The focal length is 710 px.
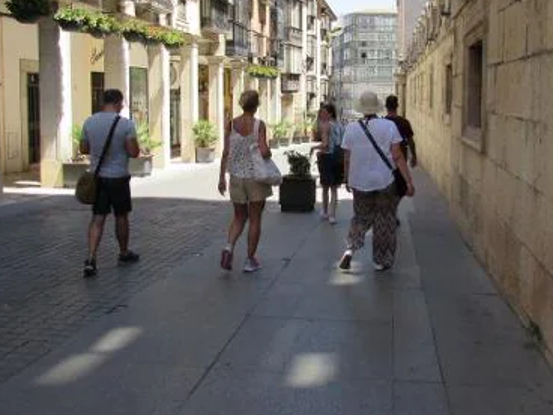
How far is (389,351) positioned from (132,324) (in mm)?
1885

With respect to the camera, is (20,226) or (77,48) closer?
(20,226)

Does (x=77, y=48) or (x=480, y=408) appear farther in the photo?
(x=77, y=48)

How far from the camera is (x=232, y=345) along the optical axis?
4.80 m

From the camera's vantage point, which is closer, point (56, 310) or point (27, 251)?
point (56, 310)

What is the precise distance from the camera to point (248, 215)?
693cm

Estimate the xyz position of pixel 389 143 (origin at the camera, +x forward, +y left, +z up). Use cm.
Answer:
(675, -109, 62)

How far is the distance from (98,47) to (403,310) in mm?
17786

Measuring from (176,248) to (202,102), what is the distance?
24.6 m

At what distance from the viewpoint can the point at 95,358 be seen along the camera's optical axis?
4.54m

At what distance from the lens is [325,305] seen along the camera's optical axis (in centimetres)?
576

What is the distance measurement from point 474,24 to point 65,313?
18.0 ft

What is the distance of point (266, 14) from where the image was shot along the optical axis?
40.0 metres

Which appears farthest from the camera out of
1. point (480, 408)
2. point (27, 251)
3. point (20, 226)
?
point (20, 226)

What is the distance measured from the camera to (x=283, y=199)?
1113 cm

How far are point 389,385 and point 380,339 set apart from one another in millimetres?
840

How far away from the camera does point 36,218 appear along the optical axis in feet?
34.6

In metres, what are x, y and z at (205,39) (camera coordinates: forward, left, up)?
(25.59, 2.63, 6.16)

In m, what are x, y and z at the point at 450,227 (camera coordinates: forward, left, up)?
(9.74, -2.39, -0.27)

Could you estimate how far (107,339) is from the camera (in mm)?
4928

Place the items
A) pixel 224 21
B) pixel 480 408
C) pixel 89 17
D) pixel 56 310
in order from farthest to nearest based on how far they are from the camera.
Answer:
1. pixel 224 21
2. pixel 89 17
3. pixel 56 310
4. pixel 480 408

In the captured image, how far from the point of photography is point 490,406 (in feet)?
12.5

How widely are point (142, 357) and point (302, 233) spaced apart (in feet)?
15.7
